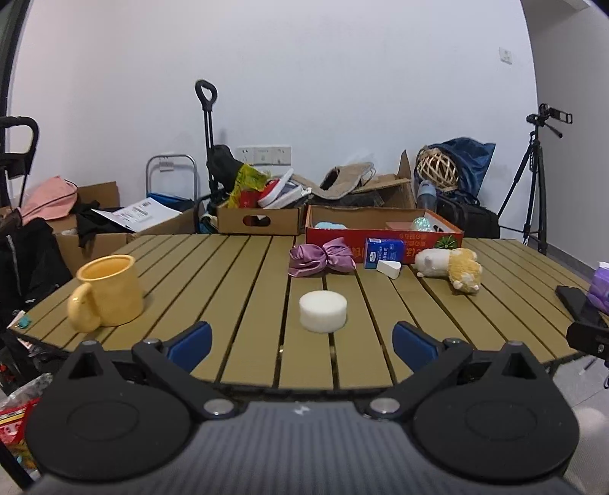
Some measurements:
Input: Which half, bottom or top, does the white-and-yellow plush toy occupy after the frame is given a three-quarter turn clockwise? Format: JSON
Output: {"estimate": "top"}
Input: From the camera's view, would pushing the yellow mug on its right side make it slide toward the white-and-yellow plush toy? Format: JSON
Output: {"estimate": "no"}
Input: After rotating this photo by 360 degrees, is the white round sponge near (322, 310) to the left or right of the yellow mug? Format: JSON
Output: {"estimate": "right"}
